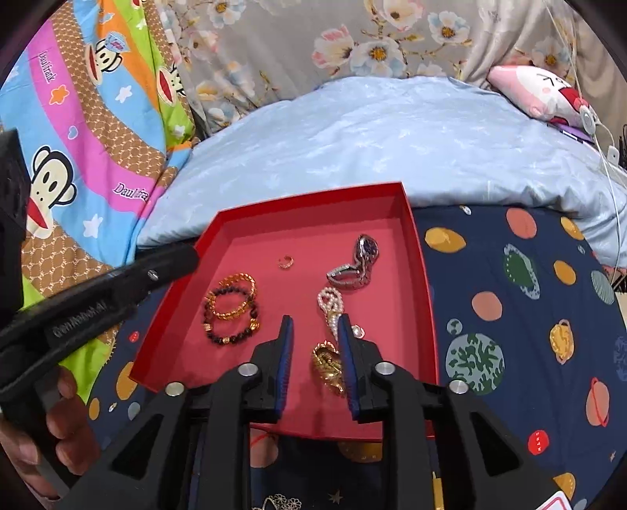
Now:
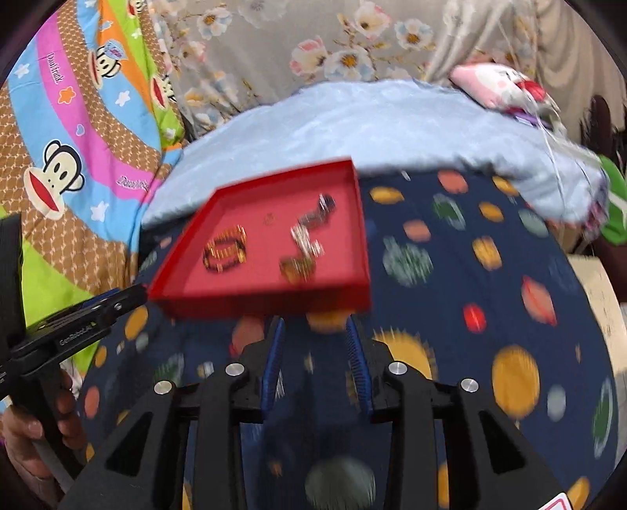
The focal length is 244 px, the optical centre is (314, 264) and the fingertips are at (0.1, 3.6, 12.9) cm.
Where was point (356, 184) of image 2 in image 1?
[411, 224]
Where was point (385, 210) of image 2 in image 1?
[443, 262]
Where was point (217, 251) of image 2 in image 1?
[218, 309]
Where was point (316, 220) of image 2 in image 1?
[352, 272]
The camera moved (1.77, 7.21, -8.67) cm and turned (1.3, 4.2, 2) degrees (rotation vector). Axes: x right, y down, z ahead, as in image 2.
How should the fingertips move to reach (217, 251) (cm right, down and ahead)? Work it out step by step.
In image 1: (218, 309)
Lens distortion: small
Corrected for the turn = (218, 309) rotated by (-1.3, -4.2, -2) degrees = (198, 320)
Shift in y = 320 - 251 = 69 px
Pixels from centre = 320 - 264 = 56 px
Depth = (focal length * move down - pixels from centre * move ahead) / shift = (244 * 7.21 - 56 * (-8.67)) / 69 = (1759.24 - (-485.52)) / 69 = 2244.76 / 69 = 32.5 cm
Right of the camera ≈ -13.8 cm
Down from the camera ≈ -1.8 cm
From the fingertips = (right, down, depth) - fingertips = (-13.8, -1.8, 32.5) - (0.1, 3.6, 12.9) = (-13.9, -5.4, 19.6) cm
Between the fingers? no
